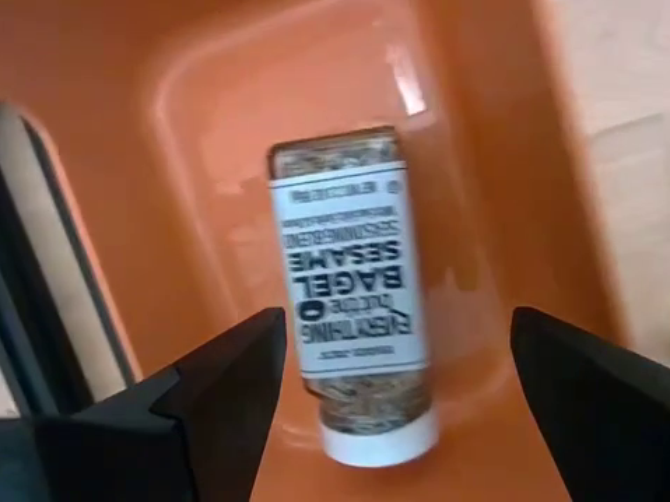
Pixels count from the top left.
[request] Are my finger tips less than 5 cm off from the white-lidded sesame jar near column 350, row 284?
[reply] Yes
